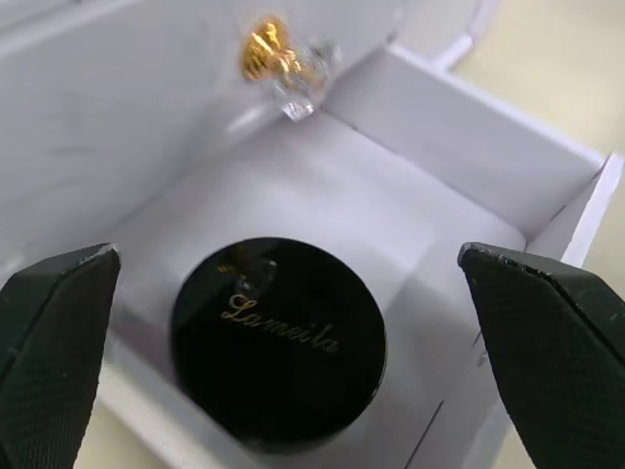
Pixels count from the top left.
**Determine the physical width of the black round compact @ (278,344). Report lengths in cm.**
4.2 cm

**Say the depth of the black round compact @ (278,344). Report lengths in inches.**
3.7 in

